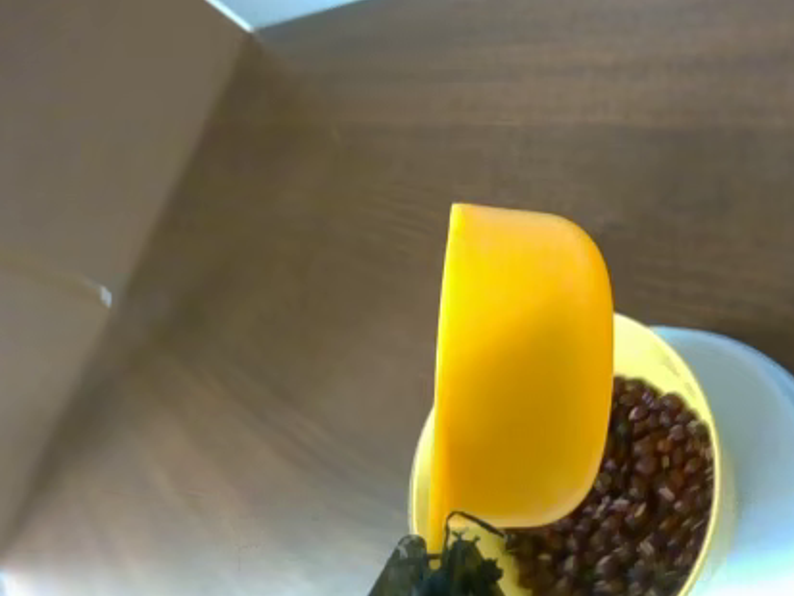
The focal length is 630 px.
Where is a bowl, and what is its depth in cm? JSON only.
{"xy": [631, 343], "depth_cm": 21.4}
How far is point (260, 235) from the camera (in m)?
0.620
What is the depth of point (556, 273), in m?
0.112
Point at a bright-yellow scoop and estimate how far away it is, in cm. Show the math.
Position in the image: (523, 329)
Edges: (437, 376), (610, 385)
Span in pixels = √((610 - 437)² + (385 - 376)²) = 173 px
Real span ≈ 3.1 cm
Depth = focal length · real span / span in pixels = 630 · 3.1 / 173 = 11.3 cm
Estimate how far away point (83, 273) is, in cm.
81.7
